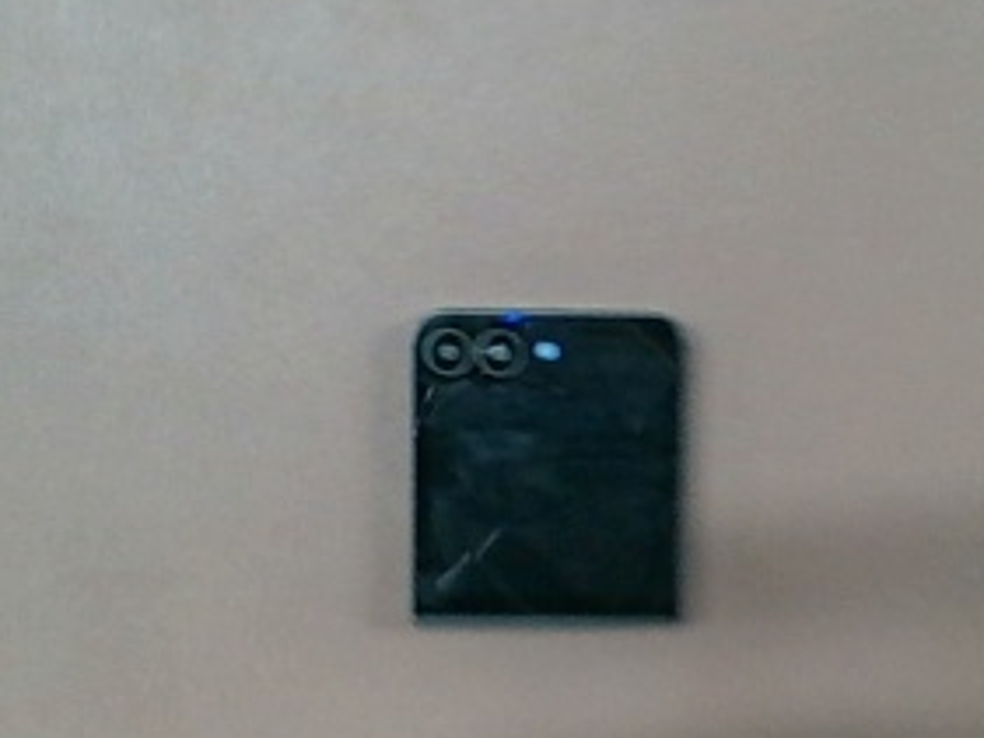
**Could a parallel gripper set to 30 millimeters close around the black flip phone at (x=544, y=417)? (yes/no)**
no

